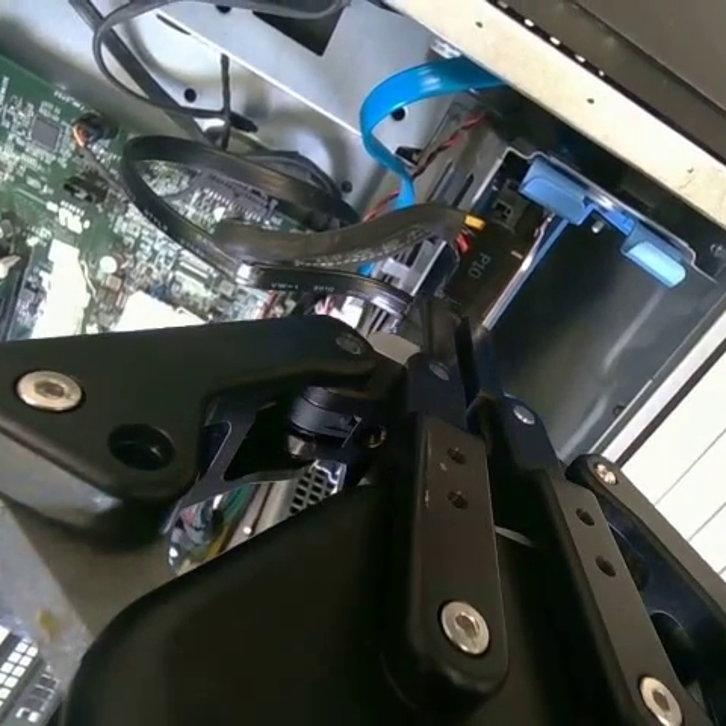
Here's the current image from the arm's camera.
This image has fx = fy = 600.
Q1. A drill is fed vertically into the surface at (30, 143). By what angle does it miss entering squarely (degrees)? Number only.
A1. 3

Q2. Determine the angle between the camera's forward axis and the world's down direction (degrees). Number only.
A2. 28

